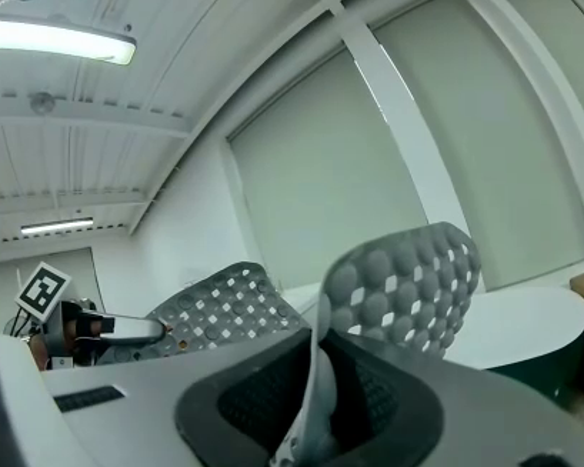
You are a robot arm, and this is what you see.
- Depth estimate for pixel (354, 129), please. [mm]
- about 1442mm
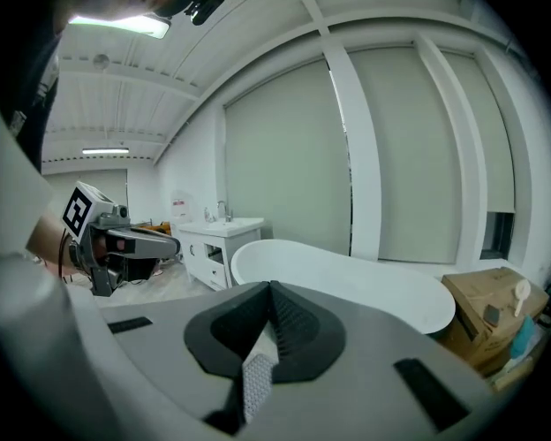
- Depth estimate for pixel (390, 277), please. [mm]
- about 684mm
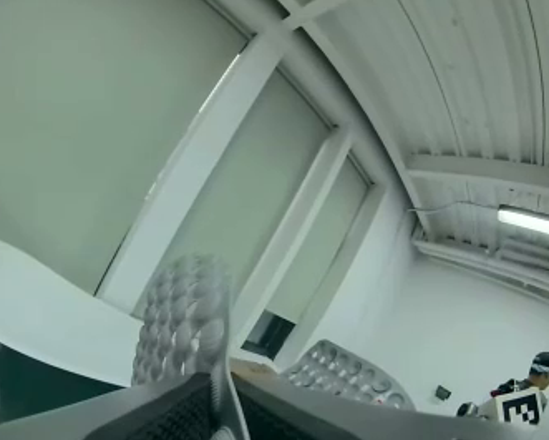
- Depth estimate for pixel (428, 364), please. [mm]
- about 2718mm
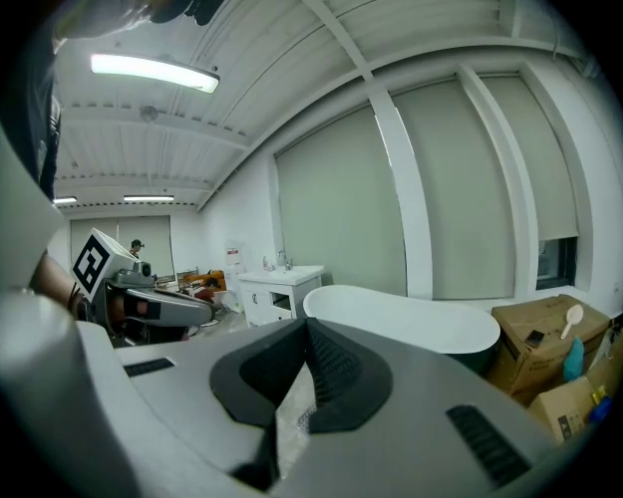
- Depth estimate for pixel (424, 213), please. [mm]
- about 1012mm
